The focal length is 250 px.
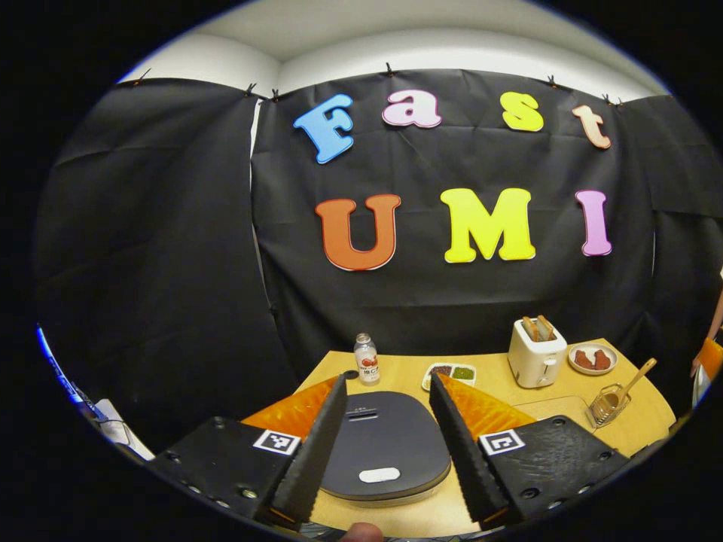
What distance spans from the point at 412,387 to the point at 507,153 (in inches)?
37.00

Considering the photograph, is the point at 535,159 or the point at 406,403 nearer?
the point at 406,403

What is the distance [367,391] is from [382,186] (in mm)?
753

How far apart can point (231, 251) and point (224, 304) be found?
0.729ft

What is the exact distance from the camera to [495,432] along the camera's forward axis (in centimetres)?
5.5

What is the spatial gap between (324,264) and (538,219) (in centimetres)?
80.7

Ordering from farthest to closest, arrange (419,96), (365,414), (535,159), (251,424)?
(419,96) > (535,159) > (365,414) > (251,424)

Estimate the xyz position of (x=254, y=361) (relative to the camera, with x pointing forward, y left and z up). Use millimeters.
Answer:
(850, 452, -410)

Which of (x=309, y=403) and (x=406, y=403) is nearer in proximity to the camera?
(x=309, y=403)

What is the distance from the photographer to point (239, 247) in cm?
84.3

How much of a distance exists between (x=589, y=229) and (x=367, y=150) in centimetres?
89.2

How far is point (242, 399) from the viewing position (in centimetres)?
76.4

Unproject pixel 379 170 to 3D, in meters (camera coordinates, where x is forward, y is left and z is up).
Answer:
(0.790, -0.052, 0.408)

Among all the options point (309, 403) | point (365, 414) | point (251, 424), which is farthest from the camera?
point (365, 414)

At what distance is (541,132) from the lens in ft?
1.855

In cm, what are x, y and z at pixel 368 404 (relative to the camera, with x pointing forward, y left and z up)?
(35.3, -0.3, -25.8)

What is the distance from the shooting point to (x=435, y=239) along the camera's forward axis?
79.1cm

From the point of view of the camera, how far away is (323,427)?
0.265 ft

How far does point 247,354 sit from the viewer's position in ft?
2.721

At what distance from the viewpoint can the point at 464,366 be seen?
63.6 centimetres

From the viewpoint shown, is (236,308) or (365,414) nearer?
(365,414)

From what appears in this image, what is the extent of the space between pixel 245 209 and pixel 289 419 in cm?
95.1

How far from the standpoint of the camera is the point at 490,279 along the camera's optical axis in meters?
0.762
